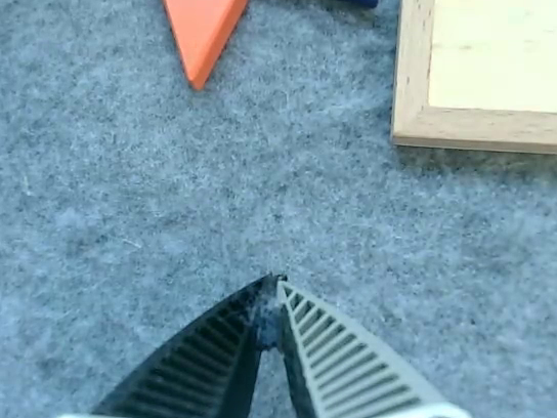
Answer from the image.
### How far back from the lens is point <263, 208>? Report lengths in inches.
5.4 inches from the camera.

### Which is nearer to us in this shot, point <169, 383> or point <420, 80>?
Point <169, 383> is in front.

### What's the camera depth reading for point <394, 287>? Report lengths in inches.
The camera is 5.1 inches from point <394, 287>.

